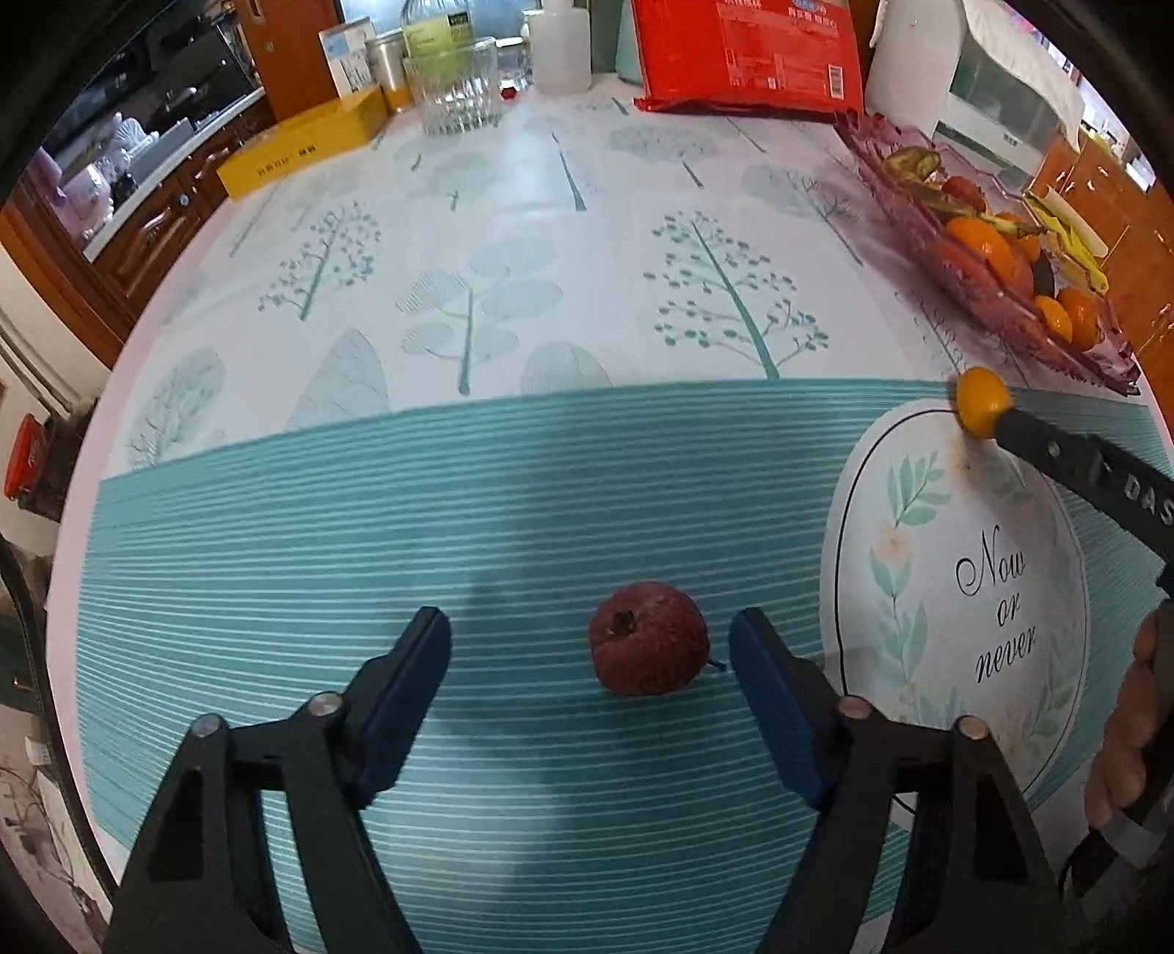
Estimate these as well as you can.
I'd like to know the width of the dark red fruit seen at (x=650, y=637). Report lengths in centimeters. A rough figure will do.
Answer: Something like 3 cm.
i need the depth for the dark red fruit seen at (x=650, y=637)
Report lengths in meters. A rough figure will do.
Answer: 0.11 m.
